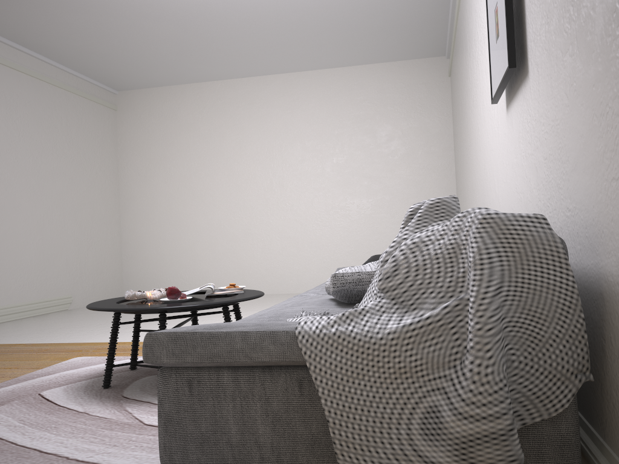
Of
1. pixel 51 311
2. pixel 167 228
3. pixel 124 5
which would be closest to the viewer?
pixel 124 5

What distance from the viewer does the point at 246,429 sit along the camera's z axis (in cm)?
139

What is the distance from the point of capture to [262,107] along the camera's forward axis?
25.9ft

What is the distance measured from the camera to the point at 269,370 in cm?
139

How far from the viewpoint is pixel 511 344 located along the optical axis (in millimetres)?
1256

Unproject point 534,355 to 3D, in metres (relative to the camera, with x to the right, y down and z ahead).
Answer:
(0.48, 0.29, 1.25)

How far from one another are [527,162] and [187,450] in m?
1.62

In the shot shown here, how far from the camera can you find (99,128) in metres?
7.86

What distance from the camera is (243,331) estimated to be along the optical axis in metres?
1.36

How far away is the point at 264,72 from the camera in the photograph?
7.72 m

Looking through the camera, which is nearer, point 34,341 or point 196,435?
point 196,435

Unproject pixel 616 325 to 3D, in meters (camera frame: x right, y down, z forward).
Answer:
(0.64, 0.21, 1.20)

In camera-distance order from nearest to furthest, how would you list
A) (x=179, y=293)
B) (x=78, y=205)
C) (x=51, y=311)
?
(x=179, y=293) → (x=51, y=311) → (x=78, y=205)

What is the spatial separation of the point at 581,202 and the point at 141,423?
72.0 inches

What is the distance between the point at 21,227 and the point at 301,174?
142 inches

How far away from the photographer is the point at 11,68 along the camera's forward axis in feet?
20.4

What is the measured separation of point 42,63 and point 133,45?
1.29 metres

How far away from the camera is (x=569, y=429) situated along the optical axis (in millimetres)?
1248

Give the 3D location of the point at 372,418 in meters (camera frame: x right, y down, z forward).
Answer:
(0.10, 0.44, 1.27)

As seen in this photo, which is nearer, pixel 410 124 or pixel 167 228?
pixel 410 124

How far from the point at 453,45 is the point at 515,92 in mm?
4203

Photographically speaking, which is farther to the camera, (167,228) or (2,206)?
(167,228)

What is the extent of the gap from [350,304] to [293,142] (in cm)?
587
